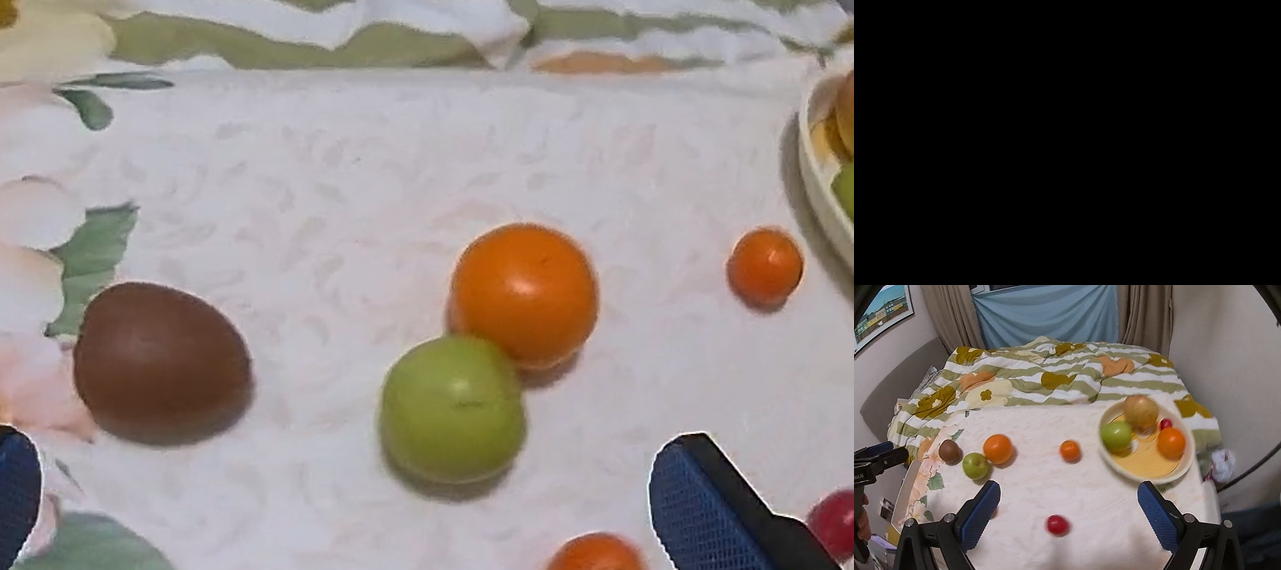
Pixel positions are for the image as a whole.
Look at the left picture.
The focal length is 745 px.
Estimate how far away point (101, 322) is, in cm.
24.5
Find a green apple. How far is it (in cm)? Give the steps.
Location: (451, 412)
Opposite edges: (378, 415), (526, 415)
Apparent size = 526 - 378 = 148 px
Real size ≈ 5.0 cm
Distance from the camera = focal length × real size / apparent size = 745 × 5.0 / 148 = 25.2 cm
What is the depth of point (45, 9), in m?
0.642
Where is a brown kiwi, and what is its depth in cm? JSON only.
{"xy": [163, 364], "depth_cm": 24.2}
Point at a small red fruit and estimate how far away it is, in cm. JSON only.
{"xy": [842, 521], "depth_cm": 23.9}
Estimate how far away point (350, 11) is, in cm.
68.1
